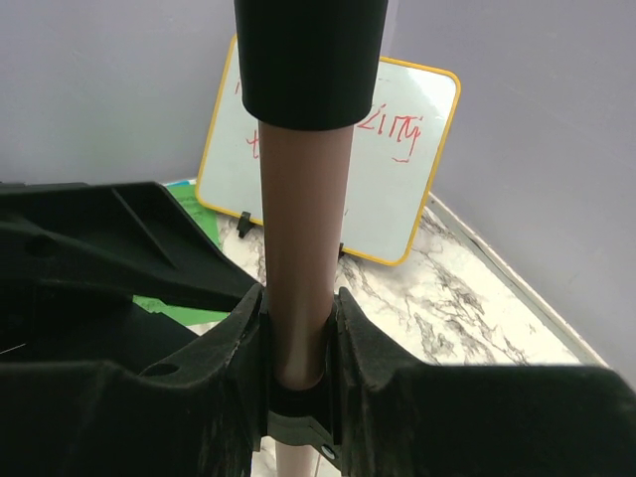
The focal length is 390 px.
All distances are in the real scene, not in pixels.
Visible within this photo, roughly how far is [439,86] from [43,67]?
0.552m

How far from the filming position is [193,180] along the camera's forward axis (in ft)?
2.285

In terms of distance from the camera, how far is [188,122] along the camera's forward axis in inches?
26.88

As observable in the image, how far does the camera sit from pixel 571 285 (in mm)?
538

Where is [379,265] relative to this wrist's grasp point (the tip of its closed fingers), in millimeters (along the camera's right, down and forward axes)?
(94, 18, 445)

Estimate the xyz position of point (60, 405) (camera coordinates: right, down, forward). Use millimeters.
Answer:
(-22, 14, 32)

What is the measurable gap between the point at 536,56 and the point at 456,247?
0.965 ft

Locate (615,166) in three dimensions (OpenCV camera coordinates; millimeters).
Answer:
(346, -88, 452)

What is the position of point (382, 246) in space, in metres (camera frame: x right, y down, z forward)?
(0.088, 0.008, 0.562)

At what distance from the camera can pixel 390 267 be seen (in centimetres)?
59.3

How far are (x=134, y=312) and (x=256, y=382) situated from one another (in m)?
0.122

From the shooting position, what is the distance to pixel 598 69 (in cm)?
44.4

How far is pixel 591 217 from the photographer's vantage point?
1.612ft

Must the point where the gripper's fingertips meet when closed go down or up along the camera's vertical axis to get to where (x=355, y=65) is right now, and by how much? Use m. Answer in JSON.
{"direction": "up", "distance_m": 0.052}

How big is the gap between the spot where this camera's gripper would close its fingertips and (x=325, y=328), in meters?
0.038

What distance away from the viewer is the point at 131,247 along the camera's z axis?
0.151 metres

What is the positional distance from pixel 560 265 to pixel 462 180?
215 mm

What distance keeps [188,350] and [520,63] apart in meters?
0.602

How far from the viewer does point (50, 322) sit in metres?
0.165

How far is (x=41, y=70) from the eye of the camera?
0.542 m

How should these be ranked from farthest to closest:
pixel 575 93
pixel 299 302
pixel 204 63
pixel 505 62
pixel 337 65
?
pixel 204 63, pixel 505 62, pixel 575 93, pixel 299 302, pixel 337 65

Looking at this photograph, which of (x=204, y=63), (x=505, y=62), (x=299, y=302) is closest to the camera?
(x=299, y=302)

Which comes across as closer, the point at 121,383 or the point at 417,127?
the point at 121,383

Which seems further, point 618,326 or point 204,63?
point 204,63

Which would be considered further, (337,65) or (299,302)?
(299,302)

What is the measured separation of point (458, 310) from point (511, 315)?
7.7 centimetres

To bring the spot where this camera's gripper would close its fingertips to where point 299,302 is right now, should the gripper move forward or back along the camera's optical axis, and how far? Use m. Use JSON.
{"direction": "back", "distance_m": 0.050}
